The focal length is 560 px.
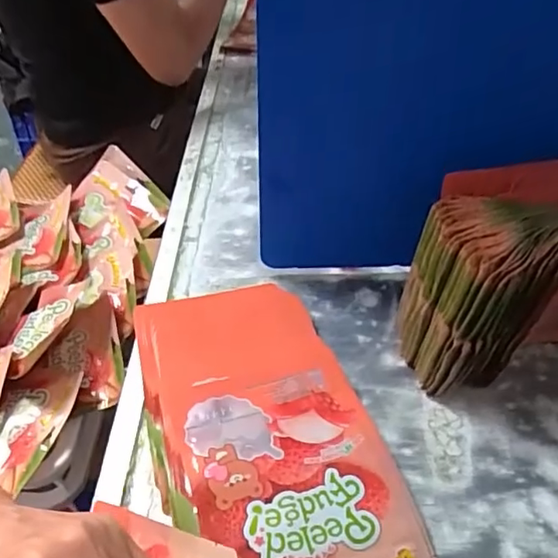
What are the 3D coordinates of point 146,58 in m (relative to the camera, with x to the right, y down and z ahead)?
(-0.214, -0.331, 0.933)

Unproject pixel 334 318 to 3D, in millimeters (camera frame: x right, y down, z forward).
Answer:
(54, 47, 608)

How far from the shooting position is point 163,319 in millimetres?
584

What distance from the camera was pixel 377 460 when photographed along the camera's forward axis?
17.37 inches

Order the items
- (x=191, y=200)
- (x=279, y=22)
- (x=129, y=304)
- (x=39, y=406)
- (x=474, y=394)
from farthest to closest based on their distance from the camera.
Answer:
(x=191, y=200)
(x=129, y=304)
(x=39, y=406)
(x=474, y=394)
(x=279, y=22)

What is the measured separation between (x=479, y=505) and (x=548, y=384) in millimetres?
153

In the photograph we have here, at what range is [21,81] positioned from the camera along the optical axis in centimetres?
102.9

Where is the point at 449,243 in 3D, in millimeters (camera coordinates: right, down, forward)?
(122, -21, 451)

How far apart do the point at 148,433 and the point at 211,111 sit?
62.2 centimetres

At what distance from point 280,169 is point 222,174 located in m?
0.361

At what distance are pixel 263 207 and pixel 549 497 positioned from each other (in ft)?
1.130

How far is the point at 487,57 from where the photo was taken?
38.8 cm

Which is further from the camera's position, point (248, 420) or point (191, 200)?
point (191, 200)

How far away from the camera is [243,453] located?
1.424ft

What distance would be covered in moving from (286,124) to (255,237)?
29.5 cm

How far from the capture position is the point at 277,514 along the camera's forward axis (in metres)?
0.400

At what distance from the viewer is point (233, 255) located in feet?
2.274

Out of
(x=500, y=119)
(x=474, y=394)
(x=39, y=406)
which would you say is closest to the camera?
(x=500, y=119)

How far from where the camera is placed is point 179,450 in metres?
0.437

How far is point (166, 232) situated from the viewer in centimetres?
71.5

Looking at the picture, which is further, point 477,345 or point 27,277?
point 27,277

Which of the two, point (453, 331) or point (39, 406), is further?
point (39, 406)
